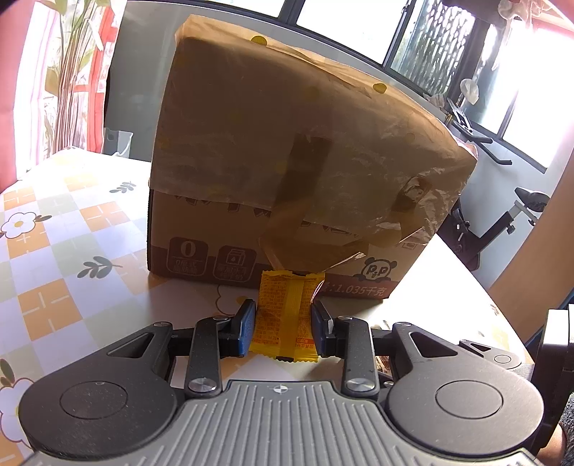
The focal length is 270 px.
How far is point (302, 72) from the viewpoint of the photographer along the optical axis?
0.491ft

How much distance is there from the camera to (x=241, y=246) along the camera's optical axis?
23.6 cm

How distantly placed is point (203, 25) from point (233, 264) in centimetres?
20.1

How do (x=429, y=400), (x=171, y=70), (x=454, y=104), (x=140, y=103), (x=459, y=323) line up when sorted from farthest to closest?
(x=454, y=104)
(x=140, y=103)
(x=459, y=323)
(x=171, y=70)
(x=429, y=400)

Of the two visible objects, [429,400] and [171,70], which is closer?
[429,400]

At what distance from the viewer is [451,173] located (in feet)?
0.722

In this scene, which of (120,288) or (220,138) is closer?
(220,138)

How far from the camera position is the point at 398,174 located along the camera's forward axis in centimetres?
21.2

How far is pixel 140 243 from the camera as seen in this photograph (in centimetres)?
27.1

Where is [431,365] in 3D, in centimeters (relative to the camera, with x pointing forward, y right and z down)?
(6.3, 4.3, 3.5)

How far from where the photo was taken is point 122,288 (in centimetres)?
21.7

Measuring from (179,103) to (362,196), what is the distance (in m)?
0.162

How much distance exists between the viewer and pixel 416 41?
4.470 feet

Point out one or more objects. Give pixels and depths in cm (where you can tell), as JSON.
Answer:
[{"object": "red-patterned curtain", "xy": [53, 89]}, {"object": "exercise bike", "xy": [494, 231], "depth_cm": 111.0}]

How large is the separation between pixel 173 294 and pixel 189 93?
175mm

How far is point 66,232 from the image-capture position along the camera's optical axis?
0.235 m

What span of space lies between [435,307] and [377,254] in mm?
181

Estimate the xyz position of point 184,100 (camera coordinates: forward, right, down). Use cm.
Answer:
(15.3, -6.4, -9.5)
